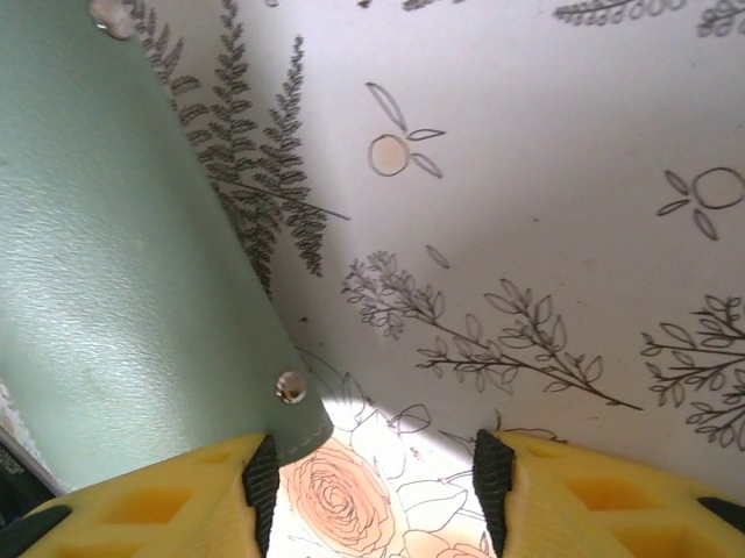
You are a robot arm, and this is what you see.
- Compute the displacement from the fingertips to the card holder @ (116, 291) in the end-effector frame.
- left 4.8 cm, up 3.5 cm, forward 0.5 cm
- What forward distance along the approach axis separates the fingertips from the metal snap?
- 0.7 cm
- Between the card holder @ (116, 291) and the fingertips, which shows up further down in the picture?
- the fingertips
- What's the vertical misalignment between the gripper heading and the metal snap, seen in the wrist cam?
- up 1.2 cm
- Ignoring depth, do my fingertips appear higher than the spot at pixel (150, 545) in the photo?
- yes
